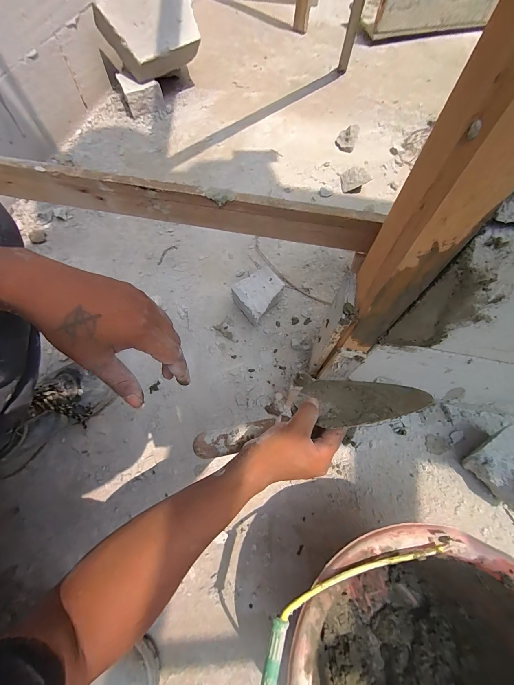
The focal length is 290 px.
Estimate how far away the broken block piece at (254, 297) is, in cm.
62.4
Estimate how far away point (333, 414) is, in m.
0.329
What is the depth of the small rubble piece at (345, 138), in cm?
91.1
